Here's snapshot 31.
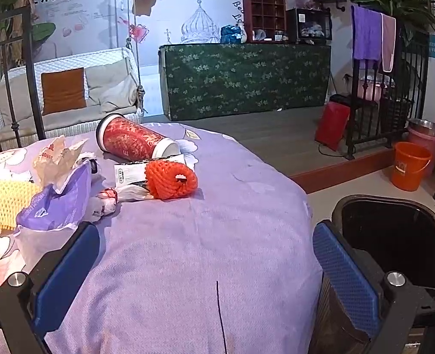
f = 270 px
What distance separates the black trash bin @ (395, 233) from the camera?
roughly 43 cm

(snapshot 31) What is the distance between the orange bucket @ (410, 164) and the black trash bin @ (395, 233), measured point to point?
roughly 133 cm

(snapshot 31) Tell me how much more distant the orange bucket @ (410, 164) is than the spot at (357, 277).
roughly 132 cm

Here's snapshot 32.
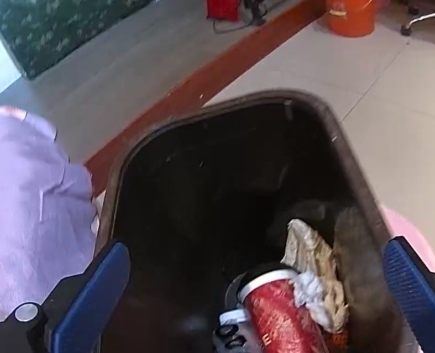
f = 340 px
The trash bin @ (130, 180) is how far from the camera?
roughly 32 cm

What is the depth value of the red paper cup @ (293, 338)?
roughly 34 cm

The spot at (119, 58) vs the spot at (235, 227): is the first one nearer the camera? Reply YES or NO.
NO

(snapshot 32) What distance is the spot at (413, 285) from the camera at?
roughly 8 cm

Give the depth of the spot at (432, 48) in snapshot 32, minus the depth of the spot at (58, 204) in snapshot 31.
92 cm

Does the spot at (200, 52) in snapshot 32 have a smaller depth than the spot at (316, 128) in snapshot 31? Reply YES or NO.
YES

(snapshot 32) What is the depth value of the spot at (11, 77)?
roughly 233 cm

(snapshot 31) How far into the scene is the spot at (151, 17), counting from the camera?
roughly 235 cm

